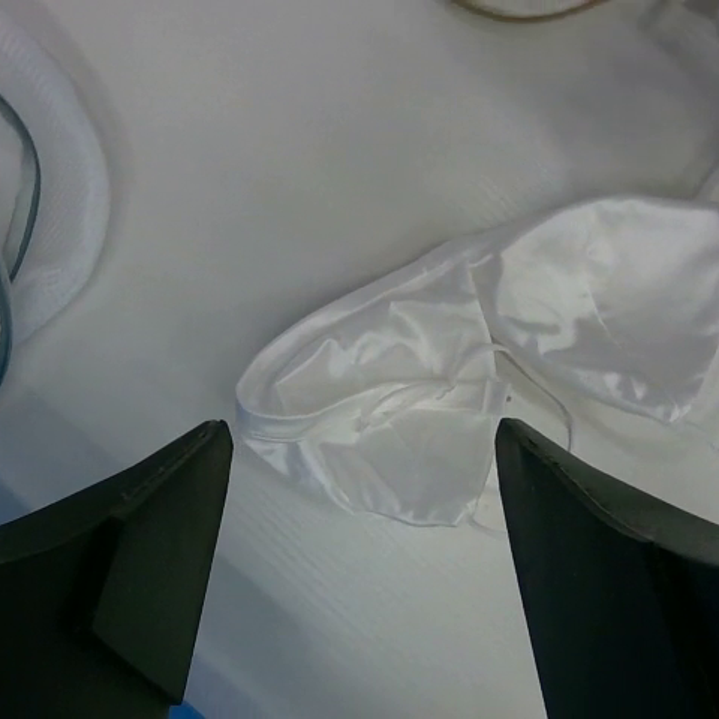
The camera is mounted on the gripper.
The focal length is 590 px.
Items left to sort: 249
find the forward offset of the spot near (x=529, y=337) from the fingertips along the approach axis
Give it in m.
0.134 m
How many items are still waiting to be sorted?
There are 249 items left to sort.
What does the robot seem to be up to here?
Probably picking up a piece of fabric
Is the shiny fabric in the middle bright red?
No, it's white.
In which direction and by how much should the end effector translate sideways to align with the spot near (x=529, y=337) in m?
0.092 m to the right
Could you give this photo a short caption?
Dark gripper jaws over shiny white fabric
